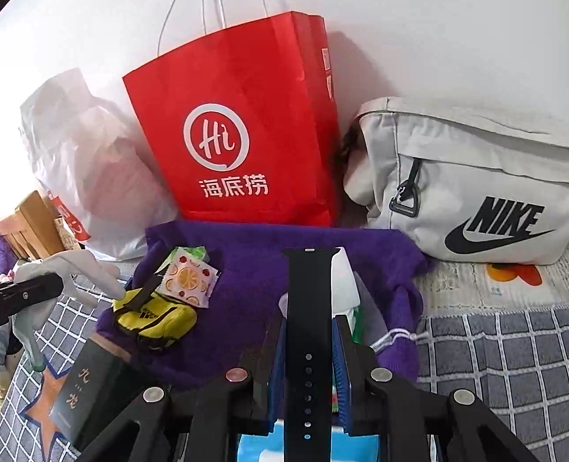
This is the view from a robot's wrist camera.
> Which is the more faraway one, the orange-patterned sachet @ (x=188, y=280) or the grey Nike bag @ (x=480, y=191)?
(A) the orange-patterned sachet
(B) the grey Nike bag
A
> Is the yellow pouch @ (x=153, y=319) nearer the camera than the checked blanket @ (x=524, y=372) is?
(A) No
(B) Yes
A
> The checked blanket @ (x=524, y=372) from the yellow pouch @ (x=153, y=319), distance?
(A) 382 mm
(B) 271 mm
A
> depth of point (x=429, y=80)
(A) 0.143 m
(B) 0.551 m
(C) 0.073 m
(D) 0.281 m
D
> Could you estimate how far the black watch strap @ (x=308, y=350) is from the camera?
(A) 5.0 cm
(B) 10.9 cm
B
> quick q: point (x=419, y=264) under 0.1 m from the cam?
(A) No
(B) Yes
A
